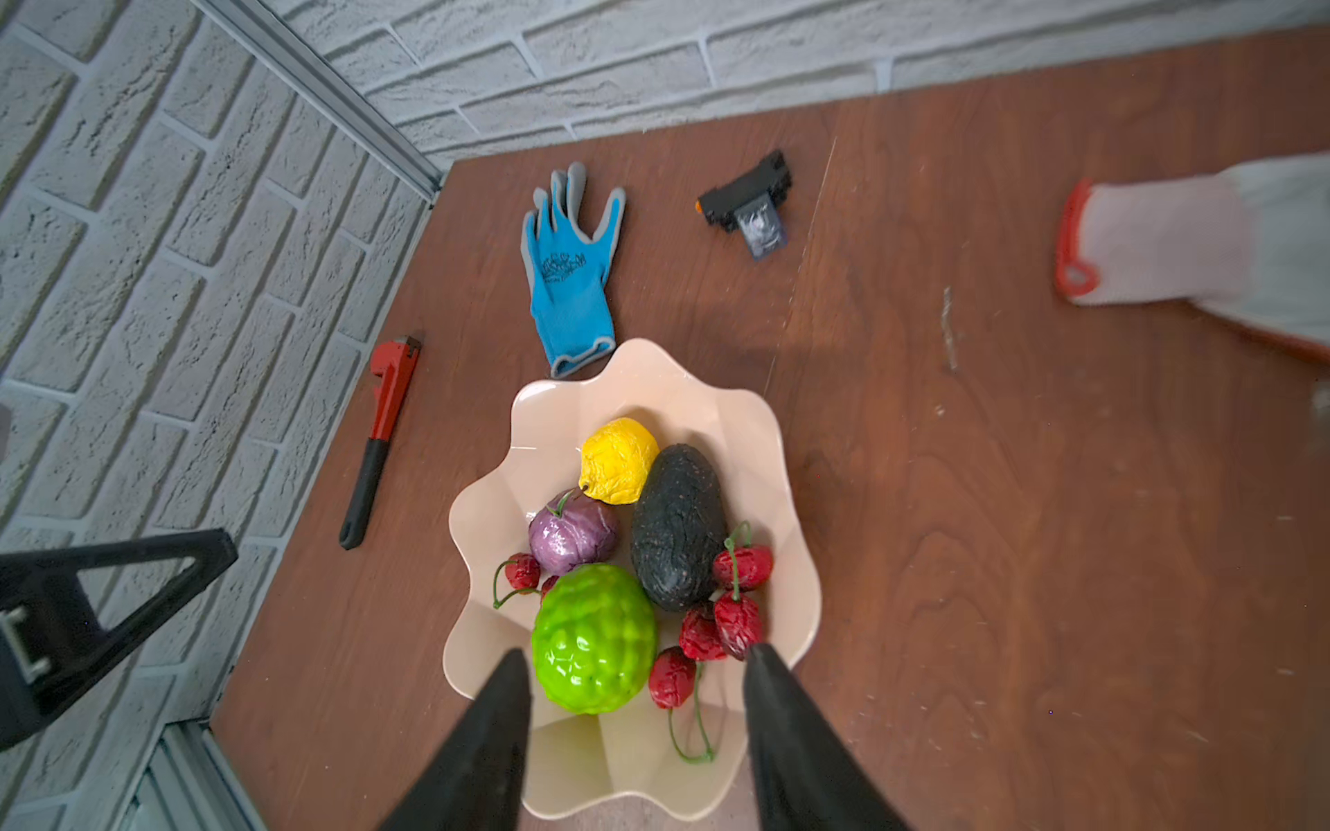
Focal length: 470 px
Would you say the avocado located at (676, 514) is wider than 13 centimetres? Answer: No
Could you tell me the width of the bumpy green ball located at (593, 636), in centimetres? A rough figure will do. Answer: Around 7 centimetres
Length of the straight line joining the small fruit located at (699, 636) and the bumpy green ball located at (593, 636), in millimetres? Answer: Around 57 millimetres
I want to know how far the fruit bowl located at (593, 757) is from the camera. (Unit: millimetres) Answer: Around 266 millimetres
